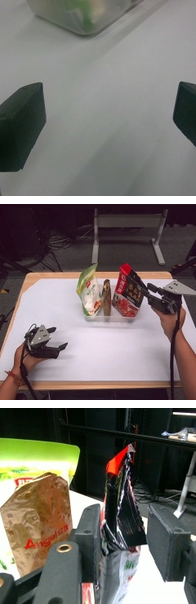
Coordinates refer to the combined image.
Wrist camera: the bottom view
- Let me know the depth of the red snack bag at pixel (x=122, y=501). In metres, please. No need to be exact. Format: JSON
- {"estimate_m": 0.09}
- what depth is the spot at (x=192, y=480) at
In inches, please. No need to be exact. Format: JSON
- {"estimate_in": 58}
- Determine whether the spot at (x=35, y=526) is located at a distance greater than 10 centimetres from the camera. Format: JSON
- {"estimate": true}
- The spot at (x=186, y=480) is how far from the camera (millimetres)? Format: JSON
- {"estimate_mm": 1462}
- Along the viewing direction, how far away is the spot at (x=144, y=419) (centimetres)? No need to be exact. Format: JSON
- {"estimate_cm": 172}
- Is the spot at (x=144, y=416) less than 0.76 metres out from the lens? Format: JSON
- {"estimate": false}
